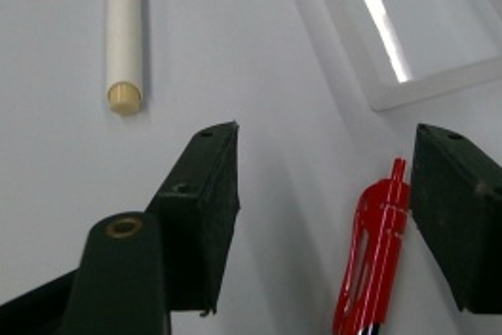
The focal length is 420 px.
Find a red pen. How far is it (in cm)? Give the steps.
Position in the image: (375, 246)
Endpoints: (351, 250), (398, 260)
Size in pixels = √((398 − 351)² + (260 − 250)²) = 48 px
True size ≈ 1.4 cm
Depth = focal length × true size ÷ size in pixels = 420 × 1.4 ÷ 48 = 12.2 cm
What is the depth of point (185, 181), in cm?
7.5
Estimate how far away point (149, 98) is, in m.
0.158
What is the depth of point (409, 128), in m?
0.153
